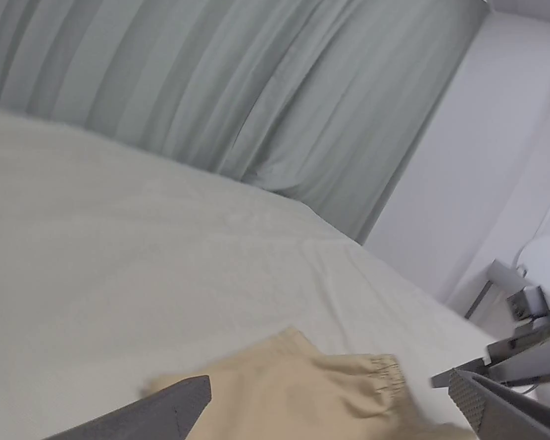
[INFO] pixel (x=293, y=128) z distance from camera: 1.3 m
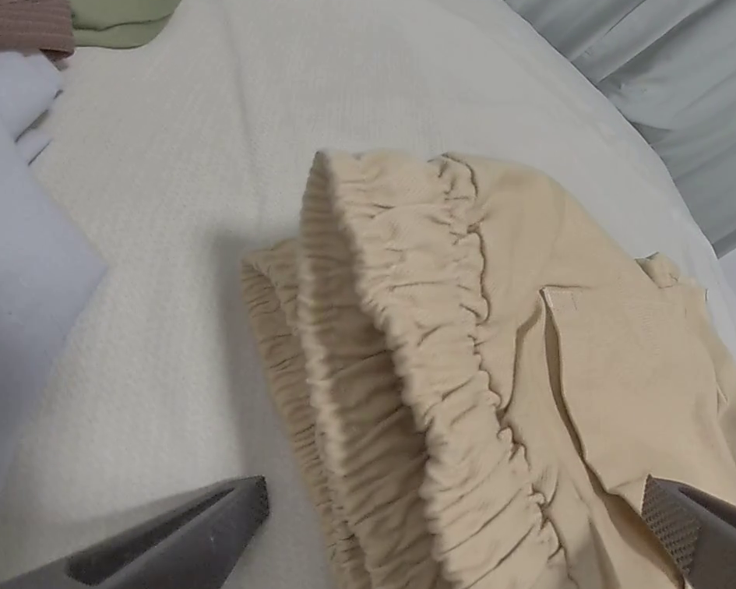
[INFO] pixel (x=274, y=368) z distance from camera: 0.1 m
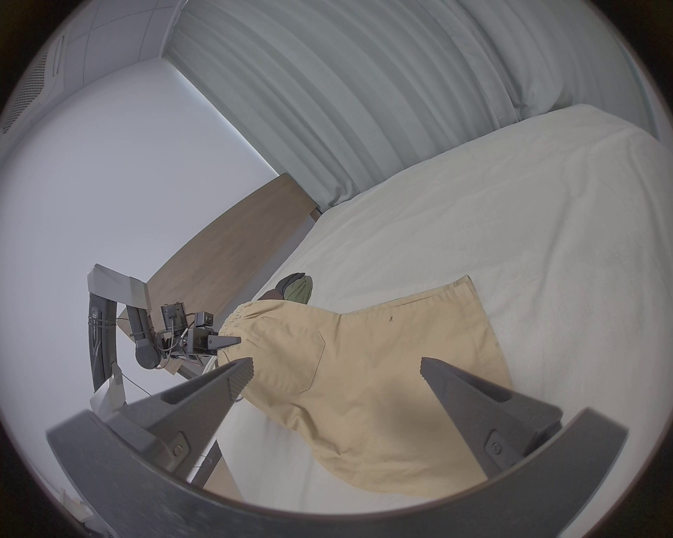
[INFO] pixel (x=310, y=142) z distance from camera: 1.1 m
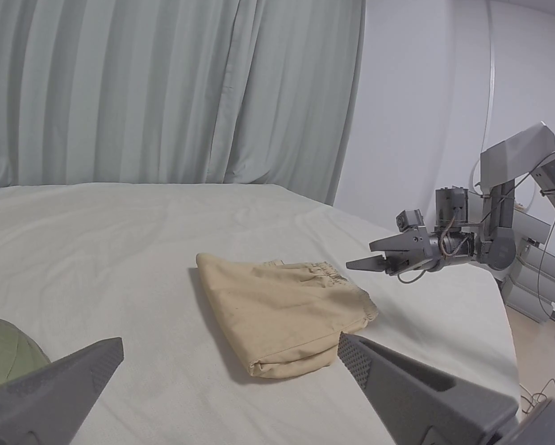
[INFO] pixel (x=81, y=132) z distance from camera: 0.7 m
